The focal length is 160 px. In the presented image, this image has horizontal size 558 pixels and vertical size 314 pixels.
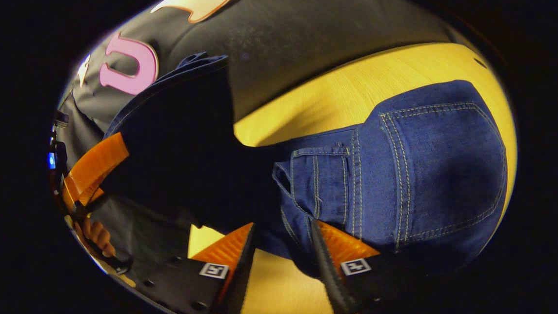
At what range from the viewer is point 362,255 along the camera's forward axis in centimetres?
6.0

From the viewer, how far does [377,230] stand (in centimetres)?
8.0

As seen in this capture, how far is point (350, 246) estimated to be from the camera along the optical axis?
0.072 meters

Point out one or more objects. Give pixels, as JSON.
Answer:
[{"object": "folded waist", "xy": [323, 185]}, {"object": "back pocket", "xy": [440, 160]}, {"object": "table", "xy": [342, 91]}]

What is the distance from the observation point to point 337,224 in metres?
0.113
